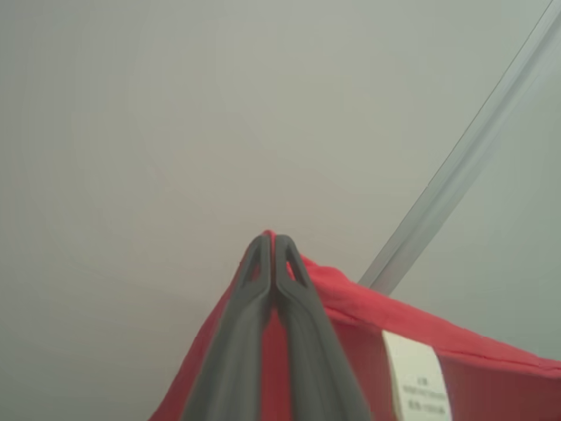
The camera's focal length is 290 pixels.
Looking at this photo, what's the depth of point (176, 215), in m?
0.296 metres.
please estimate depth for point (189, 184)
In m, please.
It's about 0.291 metres away.
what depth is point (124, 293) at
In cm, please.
Around 30.6 centimetres.
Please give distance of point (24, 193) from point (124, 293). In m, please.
I'd say 0.133 metres.
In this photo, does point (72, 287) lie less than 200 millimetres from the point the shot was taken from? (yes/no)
no
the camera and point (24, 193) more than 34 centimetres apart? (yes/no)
no
